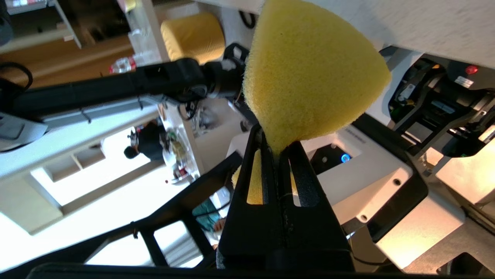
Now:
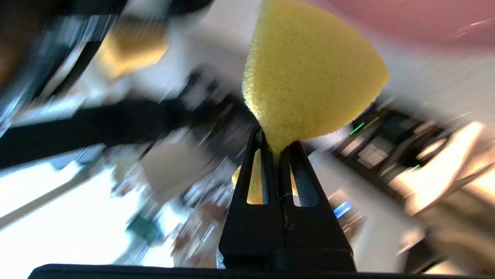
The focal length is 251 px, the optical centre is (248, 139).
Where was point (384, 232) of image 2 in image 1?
[368, 162]
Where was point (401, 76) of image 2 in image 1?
[369, 15]
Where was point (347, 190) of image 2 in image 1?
[344, 132]
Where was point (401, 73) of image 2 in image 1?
[368, 12]
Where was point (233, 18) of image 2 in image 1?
out of view
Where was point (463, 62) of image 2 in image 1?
out of view
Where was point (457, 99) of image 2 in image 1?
[410, 26]
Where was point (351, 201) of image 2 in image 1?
[346, 141]
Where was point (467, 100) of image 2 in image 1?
[417, 25]
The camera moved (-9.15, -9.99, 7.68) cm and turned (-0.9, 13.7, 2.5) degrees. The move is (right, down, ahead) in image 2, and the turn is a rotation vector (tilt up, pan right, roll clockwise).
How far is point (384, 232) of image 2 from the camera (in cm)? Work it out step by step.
Match in image 1: (368, 162)
Lens distortion: small
Without the rotation = (368, 162) rotated by (0.9, -13.7, -2.5) degrees = (301, 153)
Disparity in x = 301 − 384 = -83 px
Pixels from centre = 301 − 248 = 53 px
Depth = (focal length × move right − pixels from centre × move ahead) ÷ disparity = (251 × (-9.15) − 53 × 7.68) ÷ (-83) = (-2296.65 − 407.04) ÷ (-83) = -2703.69 ÷ (-83) = 32.6 cm
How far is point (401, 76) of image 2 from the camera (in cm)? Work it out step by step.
Match in image 1: (369, 15)
Lens distortion: small
Without the rotation = (369, 15) rotated by (0.9, -13.7, -2.5) degrees = (297, 16)
Disparity in x = 297 − 401 = -104 px
Pixels from centre = 297 − 248 = 49 px
Depth = (focal length × move right − pixels from centre × move ahead) ÷ disparity = (251 × (-9.15) − 49 × 7.68) ÷ (-104) = (-2296.65 − 376.32) ÷ (-104) = -2672.97 ÷ (-104) = 25.7 cm
